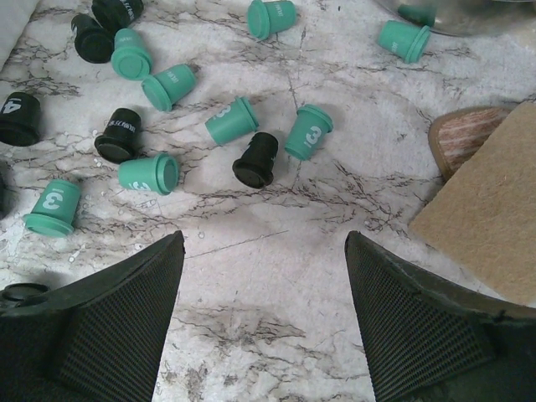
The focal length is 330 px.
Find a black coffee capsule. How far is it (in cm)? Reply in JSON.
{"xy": [252, 169], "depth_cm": 26.9}
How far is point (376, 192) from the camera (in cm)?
30.2
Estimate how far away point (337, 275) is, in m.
0.28
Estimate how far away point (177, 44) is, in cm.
34.0
